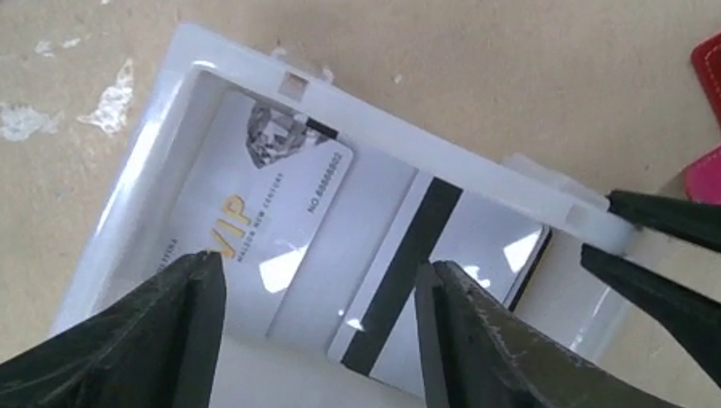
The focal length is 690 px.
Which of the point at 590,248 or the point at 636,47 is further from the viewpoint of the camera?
the point at 636,47

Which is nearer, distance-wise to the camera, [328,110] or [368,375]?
[328,110]

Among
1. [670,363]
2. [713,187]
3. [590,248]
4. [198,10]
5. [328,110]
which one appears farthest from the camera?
[670,363]

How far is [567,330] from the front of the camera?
28.0 cm

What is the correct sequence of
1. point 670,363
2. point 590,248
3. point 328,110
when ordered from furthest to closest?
point 670,363 > point 590,248 > point 328,110

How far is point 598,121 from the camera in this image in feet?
0.901

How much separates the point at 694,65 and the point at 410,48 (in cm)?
11.3

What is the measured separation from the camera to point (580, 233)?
0.659ft

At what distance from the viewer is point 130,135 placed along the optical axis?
0.268 m

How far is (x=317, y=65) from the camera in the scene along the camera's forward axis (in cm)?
26.4

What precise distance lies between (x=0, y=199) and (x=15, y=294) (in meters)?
0.040

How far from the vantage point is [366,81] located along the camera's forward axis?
26.7 centimetres

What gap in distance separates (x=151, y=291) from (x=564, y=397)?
0.230 ft

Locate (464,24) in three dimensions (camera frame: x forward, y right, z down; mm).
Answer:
(263, 40, -69)

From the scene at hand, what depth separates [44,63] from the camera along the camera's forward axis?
259mm

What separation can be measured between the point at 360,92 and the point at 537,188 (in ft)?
0.322

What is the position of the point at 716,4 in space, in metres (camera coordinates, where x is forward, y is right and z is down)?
(0.265, 0.139, -0.078)

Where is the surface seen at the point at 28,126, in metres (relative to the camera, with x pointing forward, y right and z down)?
(0.265, -0.129, -0.030)

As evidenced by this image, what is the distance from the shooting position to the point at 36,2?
0.831 ft

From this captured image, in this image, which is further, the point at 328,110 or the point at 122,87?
the point at 122,87

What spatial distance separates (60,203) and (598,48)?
0.221 meters

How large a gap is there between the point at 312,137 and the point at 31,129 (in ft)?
0.360

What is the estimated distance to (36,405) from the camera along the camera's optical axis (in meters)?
0.071
